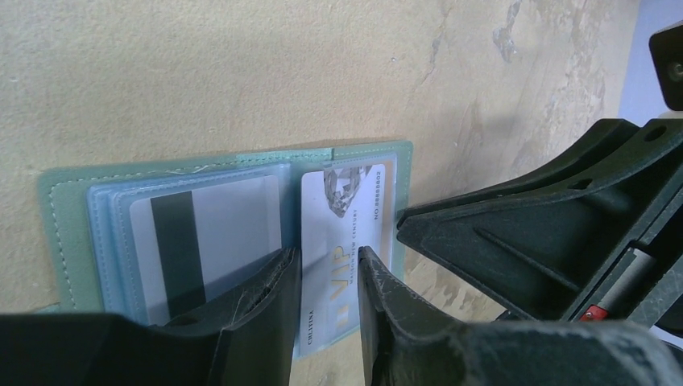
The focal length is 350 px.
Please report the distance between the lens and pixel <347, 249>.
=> 17cm
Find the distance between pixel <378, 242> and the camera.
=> 19cm
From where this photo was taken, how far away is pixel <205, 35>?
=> 12cm
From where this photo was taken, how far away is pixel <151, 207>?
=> 12cm
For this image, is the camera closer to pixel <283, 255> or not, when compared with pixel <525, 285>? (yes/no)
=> yes
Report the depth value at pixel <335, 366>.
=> 20cm
